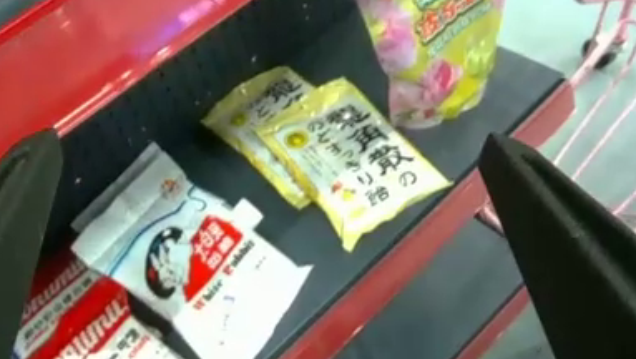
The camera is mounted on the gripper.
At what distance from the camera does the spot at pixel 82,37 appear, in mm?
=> Roughly 176 mm
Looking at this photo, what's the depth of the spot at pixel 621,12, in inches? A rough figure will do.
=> Roughly 45 in
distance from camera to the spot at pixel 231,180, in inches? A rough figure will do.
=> Roughly 25 in
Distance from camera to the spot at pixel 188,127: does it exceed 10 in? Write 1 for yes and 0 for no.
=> 1
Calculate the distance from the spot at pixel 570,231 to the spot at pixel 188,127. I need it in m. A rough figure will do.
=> Roughly 0.61 m
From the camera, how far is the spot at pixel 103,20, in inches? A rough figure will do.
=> Roughly 7 in
